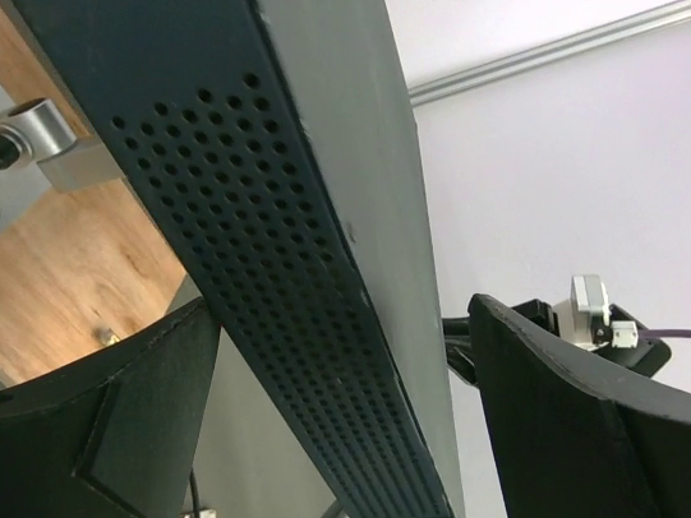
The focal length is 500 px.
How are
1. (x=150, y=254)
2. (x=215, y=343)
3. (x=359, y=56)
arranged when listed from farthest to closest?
(x=150, y=254) > (x=359, y=56) > (x=215, y=343)

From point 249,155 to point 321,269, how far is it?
0.113 feet

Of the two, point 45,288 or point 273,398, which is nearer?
point 273,398

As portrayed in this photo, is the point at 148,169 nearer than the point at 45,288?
Yes

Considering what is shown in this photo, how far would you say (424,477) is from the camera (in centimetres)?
18.6

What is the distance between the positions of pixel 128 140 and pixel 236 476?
574 mm

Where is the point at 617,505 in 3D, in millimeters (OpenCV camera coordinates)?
(37, 33, 68)

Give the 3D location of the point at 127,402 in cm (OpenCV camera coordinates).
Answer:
(-3.9, 2.6, 8.9)

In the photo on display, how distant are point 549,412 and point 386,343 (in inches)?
2.27

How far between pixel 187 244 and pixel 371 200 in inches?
2.48

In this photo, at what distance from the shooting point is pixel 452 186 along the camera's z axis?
955 millimetres

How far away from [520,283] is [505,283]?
0.03m

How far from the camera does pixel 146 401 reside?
0.318 ft

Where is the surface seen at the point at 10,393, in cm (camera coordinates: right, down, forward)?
(-5.4, 2.2, 8.0)

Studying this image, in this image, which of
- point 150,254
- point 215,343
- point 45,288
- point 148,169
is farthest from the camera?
point 150,254

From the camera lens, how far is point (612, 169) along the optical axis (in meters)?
0.88

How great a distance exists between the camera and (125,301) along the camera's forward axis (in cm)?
47.1

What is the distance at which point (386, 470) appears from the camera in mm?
183

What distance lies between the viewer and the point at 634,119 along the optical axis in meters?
0.87

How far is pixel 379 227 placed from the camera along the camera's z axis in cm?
16.8

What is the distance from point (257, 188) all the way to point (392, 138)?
0.578ft

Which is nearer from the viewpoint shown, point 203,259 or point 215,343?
point 203,259

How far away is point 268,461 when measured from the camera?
675 millimetres
